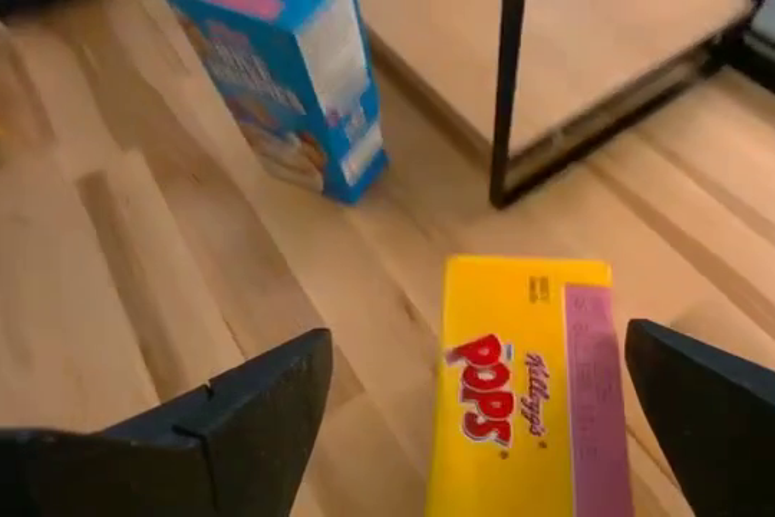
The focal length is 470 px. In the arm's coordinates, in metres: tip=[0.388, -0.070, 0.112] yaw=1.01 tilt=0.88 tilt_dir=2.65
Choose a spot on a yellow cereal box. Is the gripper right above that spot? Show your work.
Yellow cereal box: pixel (530, 460)
Where the gripper would land: (481, 341)
Gap right in the picture ~ 0.010 m
Gap up in the picture ~ -0.027 m
Picture right, in the arm's axes = (cos(yaw), sin(yaw)) = (cos(1.01), sin(1.01)) = (0.532, 0.847)
Picture up, in the arm's axes = (-sin(yaw), cos(yaw)) = (-0.847, 0.532)
Move = gap right * picture right + gap up * picture up = 0.010 * (0.532, 0.847) + (-0.027) * (-0.847, 0.532) = (0.028, -0.006) m
Goal = tip + move = (0.388, -0.070) + (0.028, -0.006) = (0.416, -0.076) m
Length of the move = sqrt(0.028**2 + (-0.006)**2) = 0.029 m
Lined up (within 0.02 m)? 0.029 >= 0.02, so no
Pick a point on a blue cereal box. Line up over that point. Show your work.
Blue cereal box: pixel (280, 48)
Where the gripper would land: (481, 341)
Gap right in the picture ~ -0.075 m
Gap up in the picture ~ 0.127 m
Picture right, in the arm's axes = (cos(yaw), sin(yaw)) = (cos(1.01), sin(1.01)) = (0.532, 0.847)
Picture up, in the arm's axes = (-sin(yaw), cos(yaw)) = (-0.847, 0.532)
Move = gap right * picture right + gap up * picture up = -0.075 * (0.532, 0.847) + 0.127 * (-0.847, 0.532) = (-0.147, 0.004) m
Goal = tip + move = (0.388, -0.070) + (-0.147, 0.004) = (0.241, -0.066) m
Length of the move = sqrt((-0.147)**2 + 0.004**2) = 0.147 m
Lined up before the move (within 0.02 m)? 0.147 >= 0.02, so no
